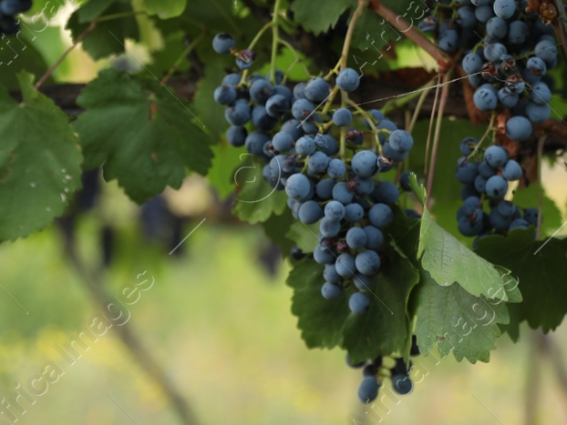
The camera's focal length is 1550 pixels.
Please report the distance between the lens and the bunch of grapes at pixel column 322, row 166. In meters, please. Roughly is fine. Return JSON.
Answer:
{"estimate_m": 0.73}
